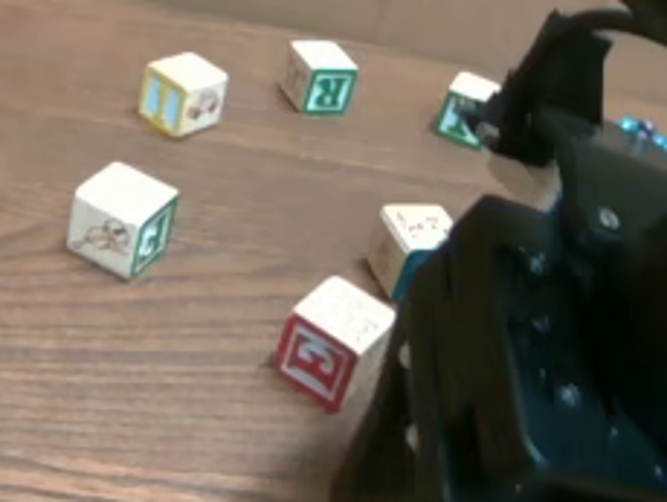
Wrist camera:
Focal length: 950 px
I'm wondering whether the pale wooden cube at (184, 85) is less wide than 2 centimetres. no
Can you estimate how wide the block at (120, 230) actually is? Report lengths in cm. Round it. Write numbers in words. four centimetres
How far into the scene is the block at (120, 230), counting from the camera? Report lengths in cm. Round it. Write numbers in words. thirty-six centimetres
